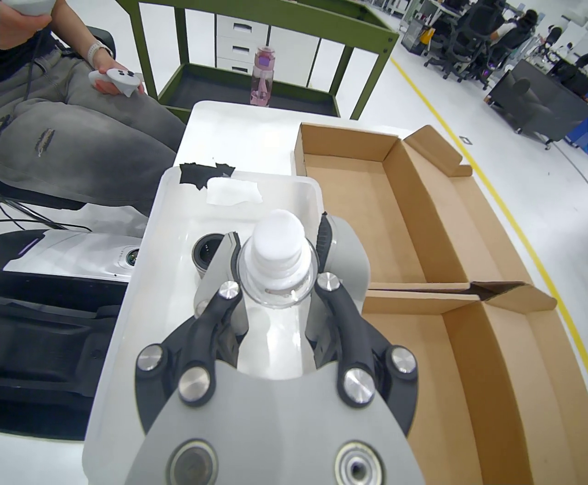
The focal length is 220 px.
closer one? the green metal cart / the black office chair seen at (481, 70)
The green metal cart
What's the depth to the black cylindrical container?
About 10.4 in
